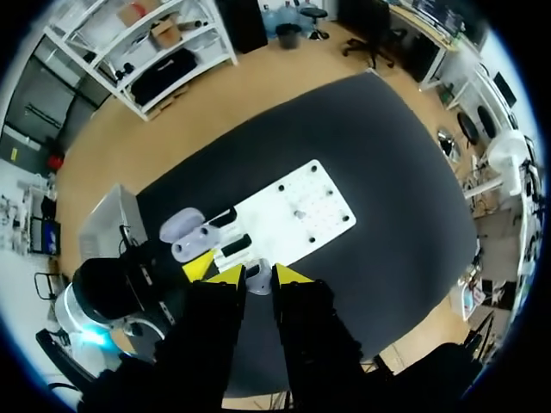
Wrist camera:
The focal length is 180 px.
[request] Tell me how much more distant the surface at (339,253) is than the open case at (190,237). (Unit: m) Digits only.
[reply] 0.175
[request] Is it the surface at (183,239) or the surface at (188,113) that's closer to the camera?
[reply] surface at (183,239)
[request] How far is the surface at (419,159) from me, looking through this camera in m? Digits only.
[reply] 0.335
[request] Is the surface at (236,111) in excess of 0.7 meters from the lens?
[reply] yes
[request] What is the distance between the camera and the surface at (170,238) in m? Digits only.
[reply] 0.153
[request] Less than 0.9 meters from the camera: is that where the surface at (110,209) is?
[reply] yes
